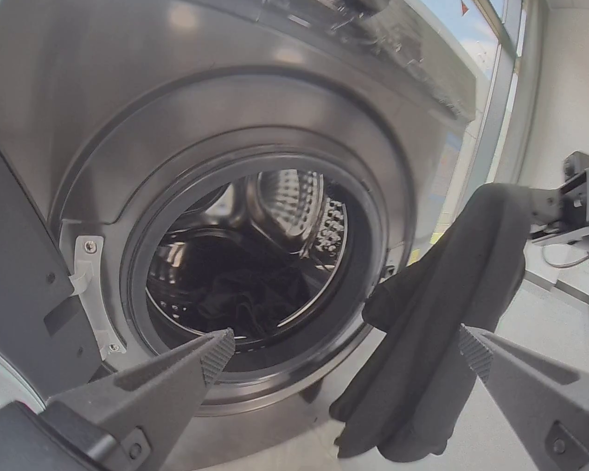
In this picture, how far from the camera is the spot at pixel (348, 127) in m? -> about 0.233 metres
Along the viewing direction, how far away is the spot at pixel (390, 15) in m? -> about 0.179 metres
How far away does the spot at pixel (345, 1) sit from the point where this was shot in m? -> about 0.153 metres
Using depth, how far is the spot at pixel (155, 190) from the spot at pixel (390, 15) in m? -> about 0.288 metres
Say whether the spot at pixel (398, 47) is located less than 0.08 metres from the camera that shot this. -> no
